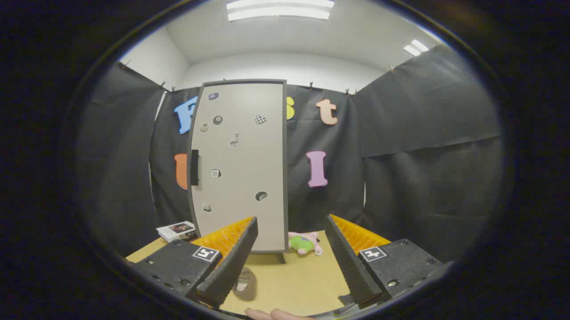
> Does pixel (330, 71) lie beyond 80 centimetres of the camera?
Yes
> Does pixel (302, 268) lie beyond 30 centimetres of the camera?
Yes
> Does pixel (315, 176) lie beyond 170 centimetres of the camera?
No
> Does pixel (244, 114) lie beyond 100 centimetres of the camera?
No
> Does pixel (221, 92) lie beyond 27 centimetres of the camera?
Yes
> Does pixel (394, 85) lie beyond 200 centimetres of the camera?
No
